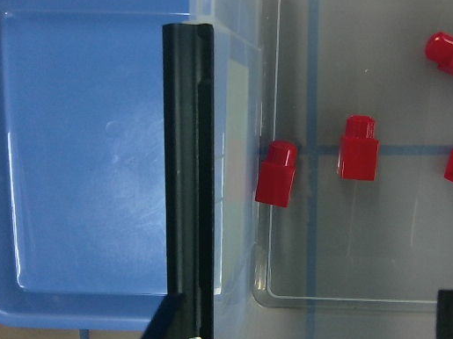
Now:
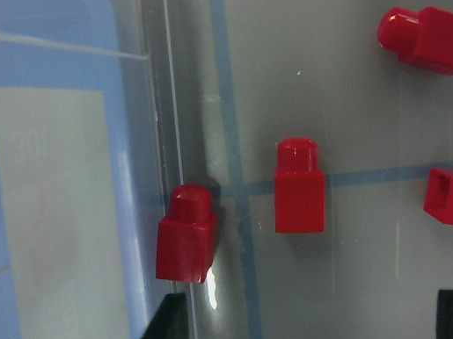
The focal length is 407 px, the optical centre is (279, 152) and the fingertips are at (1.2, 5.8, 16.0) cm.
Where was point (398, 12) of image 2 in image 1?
[441, 35]
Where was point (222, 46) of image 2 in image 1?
[314, 47]
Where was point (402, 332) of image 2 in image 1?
[418, 265]
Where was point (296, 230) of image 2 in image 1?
[356, 177]
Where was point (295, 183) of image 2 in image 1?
[357, 145]
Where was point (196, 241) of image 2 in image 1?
[285, 178]
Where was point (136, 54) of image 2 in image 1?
[256, 47]
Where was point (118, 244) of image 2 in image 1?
[238, 173]
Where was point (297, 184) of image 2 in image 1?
[359, 146]
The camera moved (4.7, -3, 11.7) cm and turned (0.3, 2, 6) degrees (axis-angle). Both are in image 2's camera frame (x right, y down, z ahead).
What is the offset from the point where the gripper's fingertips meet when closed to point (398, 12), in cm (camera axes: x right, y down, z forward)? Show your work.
In image 1: (441, 35)
Lens distortion: small
Corrected for the turn = (441, 35) rotated by (-0.3, -2, -6) degrees = (412, 23)
Parallax in x = 412 - 398 = 14 px
Pixels from centre = 412 - 279 = 133 px
Depth = (focal length * move right - pixels from centre * move ahead) / parallax = (407 * 4.7 - 133 * 11.7) / 14 = (1912.9 - 1556.1) / 14 = 356.8 / 14 = 25.5 cm
Right of the camera = (x - centre x) * depth / focal length = (398 - 279) * 25.5 / 407 = 7.5 cm
Down from the camera = (y - centre y) * depth / focal length = (12 - 152) * 25.5 / 407 = -8.8 cm
From the fingertips = (right, down, depth) - fingertips = (7.5, -8.8, 25.5) - (1.2, 5.8, 16.0) = (6.3, -14.6, 9.5) cm
Is that point where the fingertips would close? no
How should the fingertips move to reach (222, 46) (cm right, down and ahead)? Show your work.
In image 1: (314, 47)
Lens distortion: small
Corrected for the turn = (314, 47) rotated by (-0.3, -2, -6) degrees = (289, 47)
Parallax in x = 289 - 222 = 67 px
Pixels from centre = 289 - 279 = 10 px
Depth = (focal length * move right - pixels from centre * move ahead) / parallax = (407 * 4.7 - 10 * 11.7) / 67 = (1912.9 - 117) / 67 = 1795.9 / 67 = 26.8 cm
Right of the camera = (x - centre x) * depth / focal length = (222 - 279) * 26.8 / 407 = -3.8 cm
Down from the camera = (y - centre y) * depth / focal length = (46 - 152) * 26.8 / 407 = -7.0 cm
From the fingertips = (right, down, depth) - fingertips = (-3.8, -7.0, 26.8) - (1.2, 5.8, 16.0) = (-5.0, -12.8, 10.8) cm
Is that point where the fingertips would close? no
